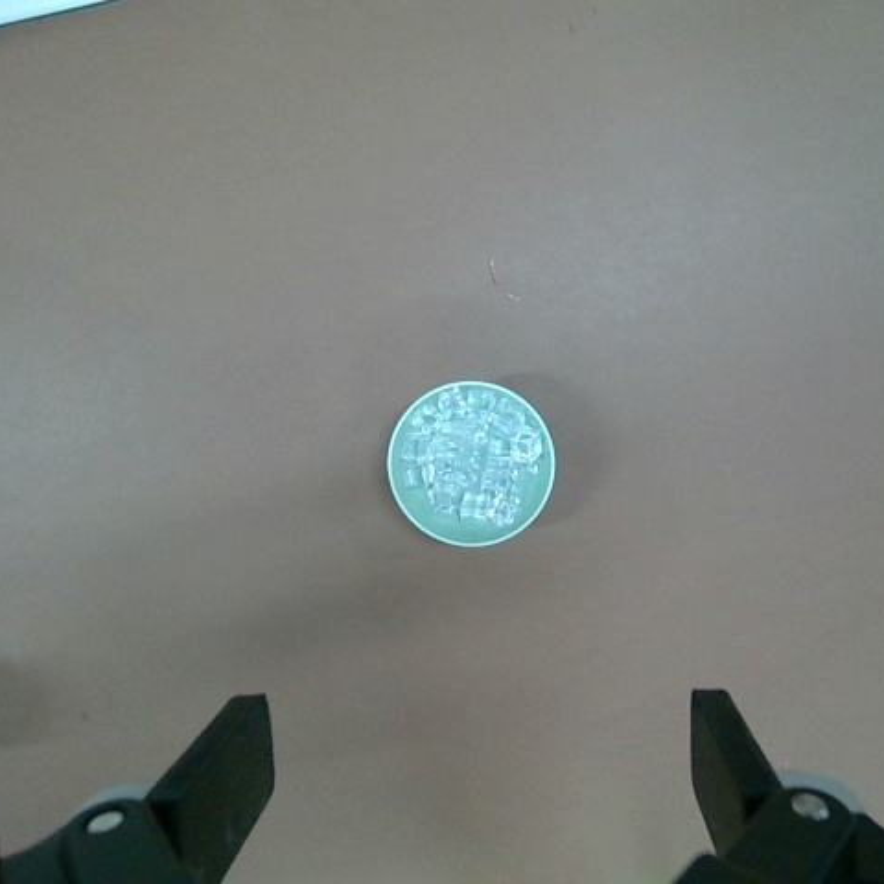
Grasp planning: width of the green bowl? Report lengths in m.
0.135 meters
